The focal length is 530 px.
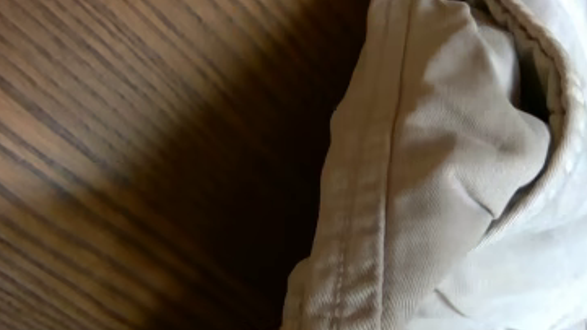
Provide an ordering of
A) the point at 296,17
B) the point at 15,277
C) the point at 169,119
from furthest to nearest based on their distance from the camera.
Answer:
the point at 296,17
the point at 169,119
the point at 15,277

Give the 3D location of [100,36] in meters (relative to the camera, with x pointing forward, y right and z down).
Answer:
(0.173, -0.060, -0.040)

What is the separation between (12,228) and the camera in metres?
0.16

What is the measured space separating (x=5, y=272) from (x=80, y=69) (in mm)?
65

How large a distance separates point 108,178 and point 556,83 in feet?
0.52

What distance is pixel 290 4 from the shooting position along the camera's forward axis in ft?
0.67

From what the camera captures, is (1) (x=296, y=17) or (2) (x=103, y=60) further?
(1) (x=296, y=17)

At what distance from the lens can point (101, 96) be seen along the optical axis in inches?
6.81

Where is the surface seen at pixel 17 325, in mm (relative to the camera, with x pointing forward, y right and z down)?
(161, -82, 48)

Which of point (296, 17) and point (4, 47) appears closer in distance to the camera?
point (4, 47)

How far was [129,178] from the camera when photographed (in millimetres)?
176

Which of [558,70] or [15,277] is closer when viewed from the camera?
[15,277]

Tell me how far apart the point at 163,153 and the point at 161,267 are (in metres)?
0.04

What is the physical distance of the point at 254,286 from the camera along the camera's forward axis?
0.20 meters

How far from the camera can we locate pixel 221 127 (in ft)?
0.63

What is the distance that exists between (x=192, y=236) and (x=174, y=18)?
2.91 inches

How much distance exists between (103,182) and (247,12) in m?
0.08

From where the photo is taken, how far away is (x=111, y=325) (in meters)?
0.17

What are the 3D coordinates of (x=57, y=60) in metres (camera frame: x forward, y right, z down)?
(0.167, -0.071, -0.031)

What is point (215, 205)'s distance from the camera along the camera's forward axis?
7.46 inches

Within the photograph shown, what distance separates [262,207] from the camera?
198mm

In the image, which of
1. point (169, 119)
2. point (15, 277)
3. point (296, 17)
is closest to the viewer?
point (15, 277)

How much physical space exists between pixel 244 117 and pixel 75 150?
0.06 m
